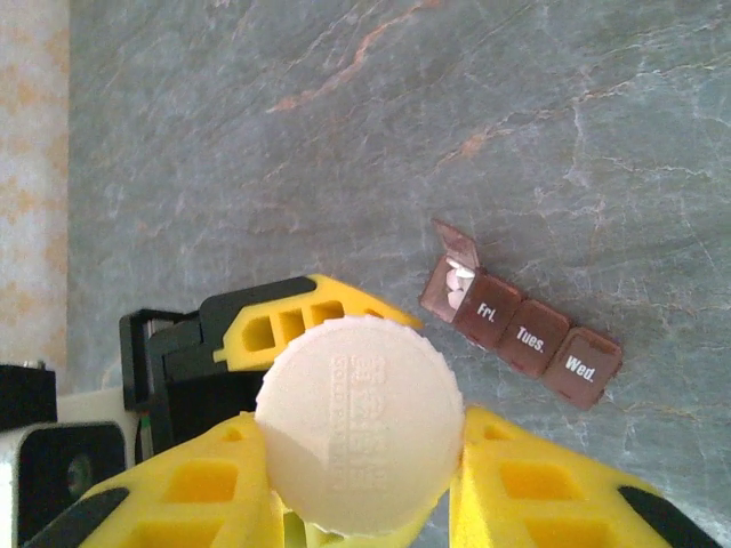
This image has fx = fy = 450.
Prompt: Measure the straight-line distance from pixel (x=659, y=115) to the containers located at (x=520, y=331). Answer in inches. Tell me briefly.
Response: Best guess: 5.2 inches.

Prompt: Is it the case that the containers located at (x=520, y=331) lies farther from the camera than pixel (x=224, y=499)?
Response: yep

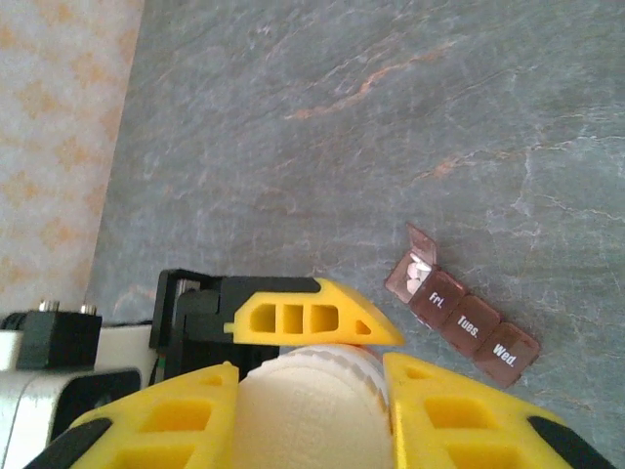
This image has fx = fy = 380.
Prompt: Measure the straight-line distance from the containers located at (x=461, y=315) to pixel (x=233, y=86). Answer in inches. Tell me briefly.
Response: Best guess: 14.5 inches.

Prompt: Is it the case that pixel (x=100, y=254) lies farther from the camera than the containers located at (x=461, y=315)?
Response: yep

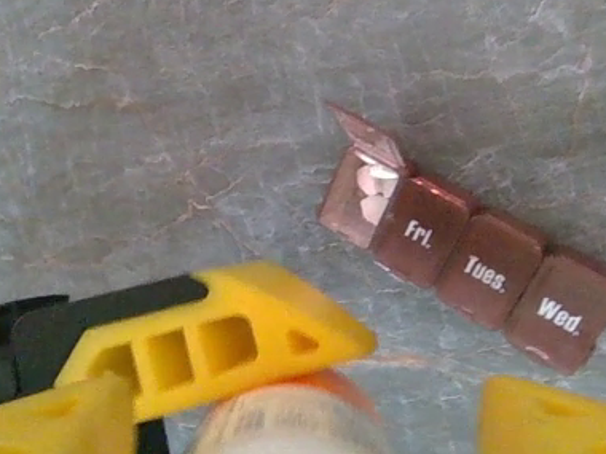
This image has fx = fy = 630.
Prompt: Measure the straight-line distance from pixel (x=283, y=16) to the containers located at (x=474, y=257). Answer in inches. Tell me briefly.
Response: Best guess: 5.2 inches.

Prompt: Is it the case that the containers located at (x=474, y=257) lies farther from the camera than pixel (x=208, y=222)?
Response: nope

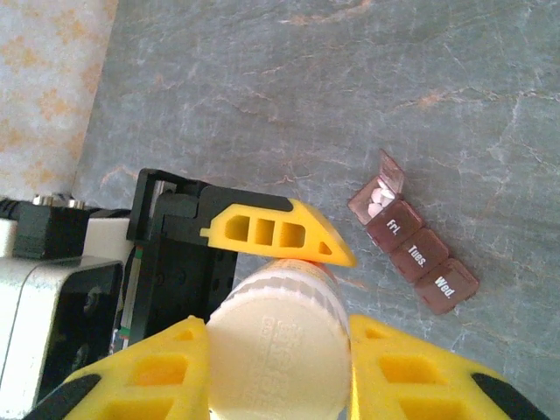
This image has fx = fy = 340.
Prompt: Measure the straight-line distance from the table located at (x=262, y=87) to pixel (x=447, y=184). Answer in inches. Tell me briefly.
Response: Best guess: 8.6 inches.

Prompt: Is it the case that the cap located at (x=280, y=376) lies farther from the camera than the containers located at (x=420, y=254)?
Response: nope

